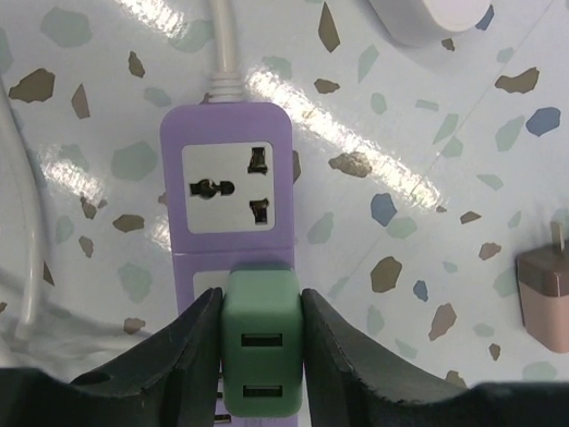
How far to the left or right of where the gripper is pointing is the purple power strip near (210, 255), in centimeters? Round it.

Left: 2cm.

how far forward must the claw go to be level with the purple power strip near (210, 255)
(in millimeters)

Approx. 24mm.

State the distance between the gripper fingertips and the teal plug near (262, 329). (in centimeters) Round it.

Approx. 2cm.

